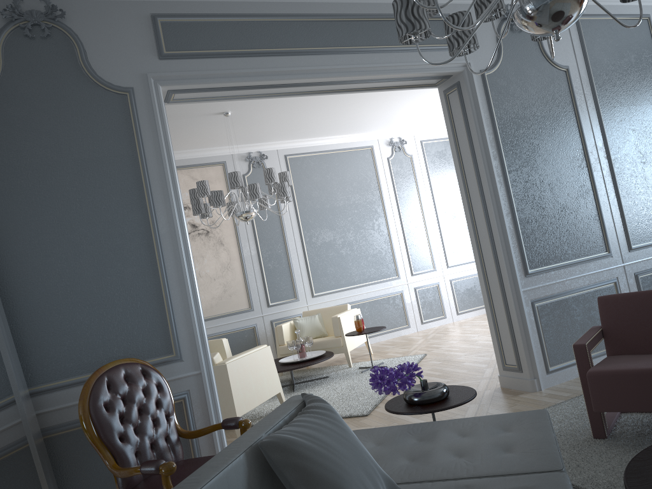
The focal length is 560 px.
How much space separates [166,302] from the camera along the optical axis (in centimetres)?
287

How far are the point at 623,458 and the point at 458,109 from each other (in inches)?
94.8

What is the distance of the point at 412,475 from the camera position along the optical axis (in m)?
1.76

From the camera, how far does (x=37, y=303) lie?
2659 mm

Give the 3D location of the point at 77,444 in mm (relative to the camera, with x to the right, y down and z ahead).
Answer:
(-1162, 981, 2645)

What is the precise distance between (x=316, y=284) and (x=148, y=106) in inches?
173

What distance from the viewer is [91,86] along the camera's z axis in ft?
9.46

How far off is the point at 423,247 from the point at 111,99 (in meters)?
5.52

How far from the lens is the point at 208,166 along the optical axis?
22.3 feet

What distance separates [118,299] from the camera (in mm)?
2795

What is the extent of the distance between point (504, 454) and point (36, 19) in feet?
9.39

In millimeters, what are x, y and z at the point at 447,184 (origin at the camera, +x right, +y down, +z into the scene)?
(1733, -710, 8066)

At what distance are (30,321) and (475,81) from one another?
304 centimetres

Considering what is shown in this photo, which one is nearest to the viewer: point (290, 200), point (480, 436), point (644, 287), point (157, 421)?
point (480, 436)

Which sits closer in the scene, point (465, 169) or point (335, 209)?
point (465, 169)

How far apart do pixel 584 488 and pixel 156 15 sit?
303cm

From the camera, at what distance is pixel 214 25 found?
125 inches

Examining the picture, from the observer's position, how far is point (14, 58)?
2763mm

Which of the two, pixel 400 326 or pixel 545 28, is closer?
pixel 545 28

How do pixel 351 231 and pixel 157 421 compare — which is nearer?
pixel 157 421

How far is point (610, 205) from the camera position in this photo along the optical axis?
4.17 meters

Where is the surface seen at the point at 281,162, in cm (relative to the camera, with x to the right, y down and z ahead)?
(-56, -91, 715)

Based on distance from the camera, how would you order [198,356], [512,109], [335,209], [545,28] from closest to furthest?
[545,28]
[198,356]
[512,109]
[335,209]
